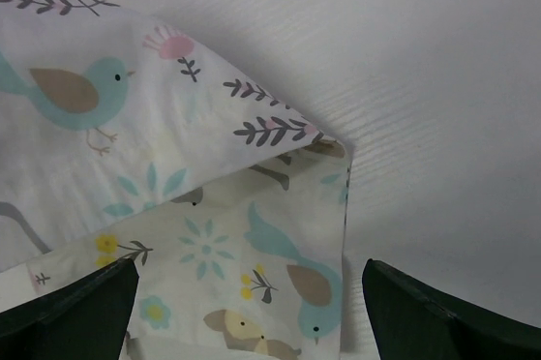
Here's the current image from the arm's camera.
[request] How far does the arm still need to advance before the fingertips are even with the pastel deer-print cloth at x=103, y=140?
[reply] Roughly 5.0 cm ahead of the tips.
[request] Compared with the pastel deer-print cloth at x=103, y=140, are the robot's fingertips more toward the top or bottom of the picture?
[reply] The robot's fingertips are closer to the bottom edge than the pastel deer-print cloth at x=103, y=140.
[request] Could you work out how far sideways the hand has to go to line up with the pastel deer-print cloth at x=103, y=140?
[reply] Something like 6.3 cm to the left.
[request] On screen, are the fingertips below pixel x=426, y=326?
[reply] No.
